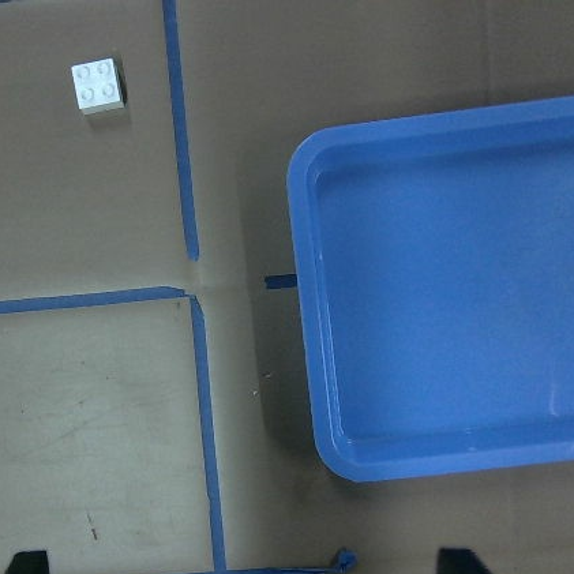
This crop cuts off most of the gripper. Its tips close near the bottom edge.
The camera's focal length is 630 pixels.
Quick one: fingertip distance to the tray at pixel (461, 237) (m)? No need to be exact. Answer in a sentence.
The gap from the gripper tips to the tray at pixel (461, 237) is around 0.40 m.
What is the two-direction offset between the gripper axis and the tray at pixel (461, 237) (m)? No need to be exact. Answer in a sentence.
The in-plane displacement from the gripper axis to the tray at pixel (461, 237) amounts to 0.19 m right and 0.09 m up.
